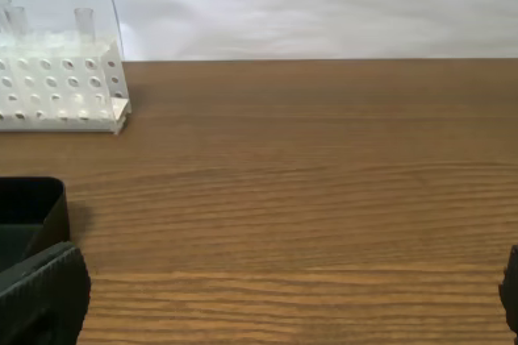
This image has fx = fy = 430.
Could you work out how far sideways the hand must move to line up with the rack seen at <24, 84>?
Best guess: 11.4 inches left.

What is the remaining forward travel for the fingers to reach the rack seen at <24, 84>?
Around 11.7 inches forward.

